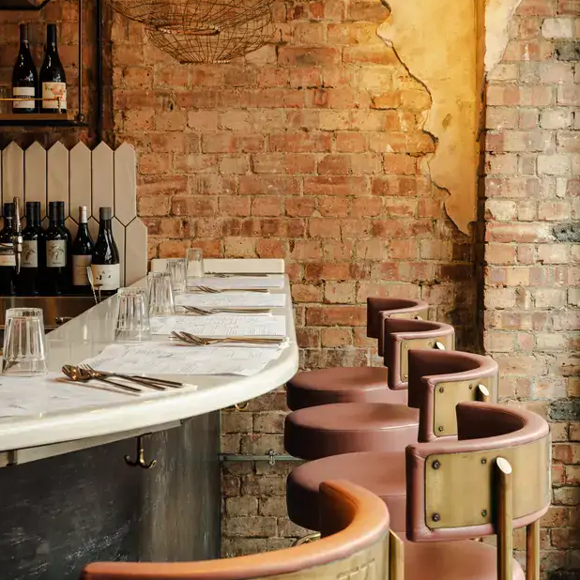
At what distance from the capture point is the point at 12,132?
150 inches

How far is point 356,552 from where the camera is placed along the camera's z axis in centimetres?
89

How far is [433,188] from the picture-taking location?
12.3ft

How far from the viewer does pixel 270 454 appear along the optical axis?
374cm

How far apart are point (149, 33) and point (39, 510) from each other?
99.6 inches

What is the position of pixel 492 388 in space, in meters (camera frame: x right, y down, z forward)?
(0.42, 0.21, 1.87)

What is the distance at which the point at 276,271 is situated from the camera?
12.2ft

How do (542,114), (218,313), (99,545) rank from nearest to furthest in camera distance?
(99,545)
(218,313)
(542,114)

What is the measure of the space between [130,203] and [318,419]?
67.3 inches

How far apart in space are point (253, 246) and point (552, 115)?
1.30 meters

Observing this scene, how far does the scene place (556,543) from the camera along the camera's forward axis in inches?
140

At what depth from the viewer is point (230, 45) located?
367cm

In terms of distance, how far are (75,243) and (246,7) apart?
3.95 feet

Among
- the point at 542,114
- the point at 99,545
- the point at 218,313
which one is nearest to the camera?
the point at 99,545

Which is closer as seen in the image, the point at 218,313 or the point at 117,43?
the point at 218,313

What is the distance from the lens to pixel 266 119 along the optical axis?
3719 mm

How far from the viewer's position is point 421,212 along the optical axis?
3.75 meters

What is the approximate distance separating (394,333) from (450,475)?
3.53ft

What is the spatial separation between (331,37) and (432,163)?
0.67 meters

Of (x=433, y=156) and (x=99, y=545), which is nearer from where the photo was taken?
(x=99, y=545)

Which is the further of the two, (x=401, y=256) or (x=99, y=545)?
(x=401, y=256)

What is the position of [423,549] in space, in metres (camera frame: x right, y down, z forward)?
(0.25, 0.49, 1.69)

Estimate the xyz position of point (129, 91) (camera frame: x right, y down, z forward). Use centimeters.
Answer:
(-66, -82, 370)
